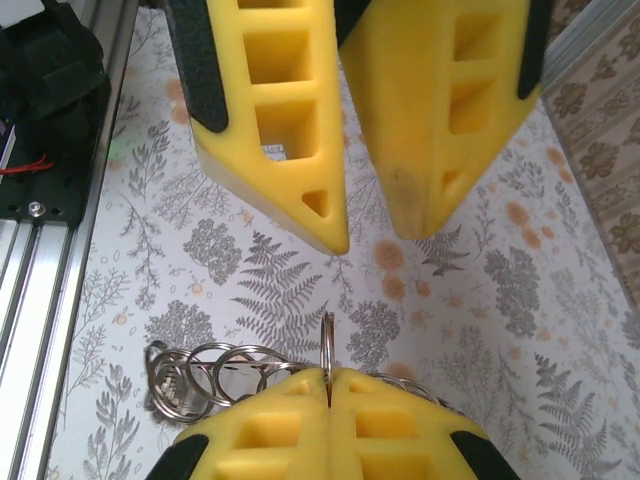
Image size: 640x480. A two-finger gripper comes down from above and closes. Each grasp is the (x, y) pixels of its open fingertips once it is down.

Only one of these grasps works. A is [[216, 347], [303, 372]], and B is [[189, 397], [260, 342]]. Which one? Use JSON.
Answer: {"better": "A", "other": "slips"}

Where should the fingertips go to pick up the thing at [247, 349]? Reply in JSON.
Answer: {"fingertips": [[240, 333], [241, 373]]}

